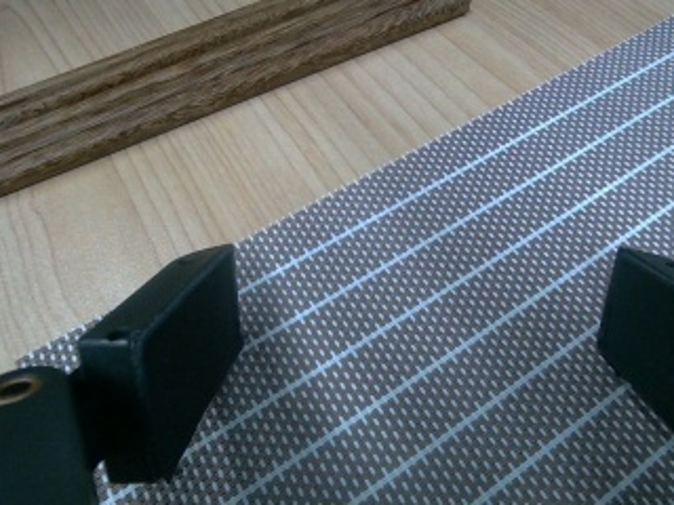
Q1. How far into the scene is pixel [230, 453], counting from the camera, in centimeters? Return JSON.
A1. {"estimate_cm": 9.2}

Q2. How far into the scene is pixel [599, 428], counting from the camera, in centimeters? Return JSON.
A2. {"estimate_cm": 8.7}

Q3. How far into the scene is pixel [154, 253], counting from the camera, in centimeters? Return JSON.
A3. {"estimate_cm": 11.6}

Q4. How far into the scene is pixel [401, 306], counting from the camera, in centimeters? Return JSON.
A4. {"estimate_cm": 10.3}

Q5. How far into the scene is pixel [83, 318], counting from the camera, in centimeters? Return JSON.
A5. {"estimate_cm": 10.9}

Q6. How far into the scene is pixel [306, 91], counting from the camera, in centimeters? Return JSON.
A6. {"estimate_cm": 13.8}

